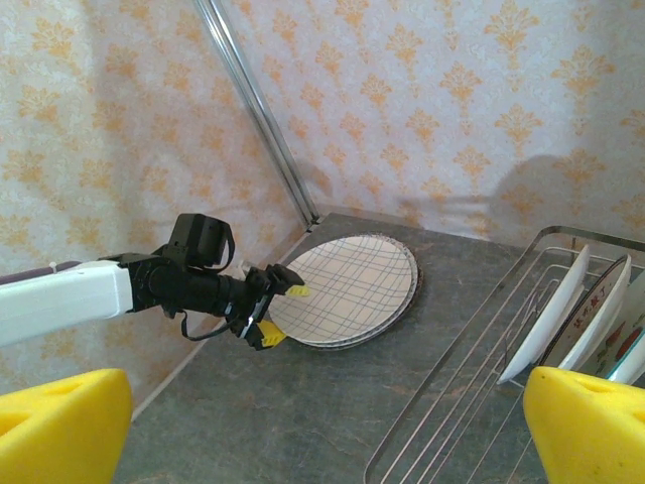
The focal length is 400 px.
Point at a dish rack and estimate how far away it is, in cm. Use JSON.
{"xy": [460, 433], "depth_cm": 46.7}
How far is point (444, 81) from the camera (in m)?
0.544
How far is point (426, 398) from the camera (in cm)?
51.4
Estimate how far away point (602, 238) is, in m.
0.474
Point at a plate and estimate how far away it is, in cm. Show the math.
Pixel: (529, 350)
Endpoints: (511, 378), (589, 257)
Apparent span = sqrt((589 - 511)^2 + (378 - 257)^2) = 144 px
Actual span: about 14.2 cm
Distance from the camera = focal length * actual span / apparent span = 400 * 14.2 / 144 = 39.4 cm
